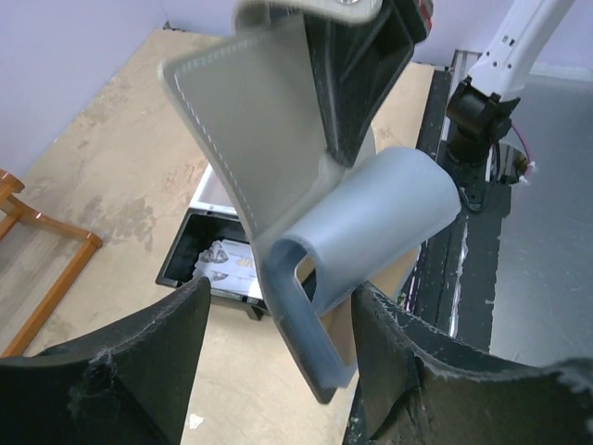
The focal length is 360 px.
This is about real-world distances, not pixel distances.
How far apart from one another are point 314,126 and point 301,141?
0.01 metres

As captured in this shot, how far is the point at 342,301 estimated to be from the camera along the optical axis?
145 mm

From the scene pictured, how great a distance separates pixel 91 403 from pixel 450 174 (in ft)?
2.03

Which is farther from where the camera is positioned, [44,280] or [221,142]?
[44,280]

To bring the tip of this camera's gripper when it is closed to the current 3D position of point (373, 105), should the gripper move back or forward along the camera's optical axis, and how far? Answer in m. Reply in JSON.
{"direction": "forward", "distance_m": 0.020}

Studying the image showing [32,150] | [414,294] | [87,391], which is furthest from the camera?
[32,150]

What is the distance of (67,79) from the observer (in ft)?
2.41

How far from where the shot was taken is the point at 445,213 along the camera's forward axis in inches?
6.04

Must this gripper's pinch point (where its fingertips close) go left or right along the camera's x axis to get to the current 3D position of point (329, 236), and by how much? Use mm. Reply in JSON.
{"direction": "right", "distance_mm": 18}

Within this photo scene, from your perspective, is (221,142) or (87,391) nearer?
(87,391)

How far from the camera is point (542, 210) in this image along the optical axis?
556 mm

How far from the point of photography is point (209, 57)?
11.0 centimetres

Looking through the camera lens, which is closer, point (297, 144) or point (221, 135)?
point (221, 135)

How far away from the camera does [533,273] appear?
50.6 cm

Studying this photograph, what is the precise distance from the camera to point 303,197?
0.465 feet

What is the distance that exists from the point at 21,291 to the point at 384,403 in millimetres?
653

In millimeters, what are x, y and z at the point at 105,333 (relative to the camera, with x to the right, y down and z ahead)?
(-47, 26, 86)

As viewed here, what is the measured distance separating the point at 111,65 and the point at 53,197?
36.2cm

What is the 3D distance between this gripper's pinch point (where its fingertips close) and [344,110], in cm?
7.7

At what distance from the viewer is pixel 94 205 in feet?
2.08

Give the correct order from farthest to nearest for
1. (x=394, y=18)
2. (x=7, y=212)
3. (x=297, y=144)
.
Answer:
(x=7, y=212)
(x=394, y=18)
(x=297, y=144)

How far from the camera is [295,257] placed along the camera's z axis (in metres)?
0.14

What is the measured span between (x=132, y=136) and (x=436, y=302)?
2.095 feet

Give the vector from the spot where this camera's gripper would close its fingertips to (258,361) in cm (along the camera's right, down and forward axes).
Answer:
(-4.8, 15.5, 33.1)

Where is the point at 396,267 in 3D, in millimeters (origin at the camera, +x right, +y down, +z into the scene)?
(45, 20, 172)

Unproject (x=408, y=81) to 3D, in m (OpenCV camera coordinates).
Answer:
(0.223, -0.302, 0.748)

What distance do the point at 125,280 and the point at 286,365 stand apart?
11.17 inches
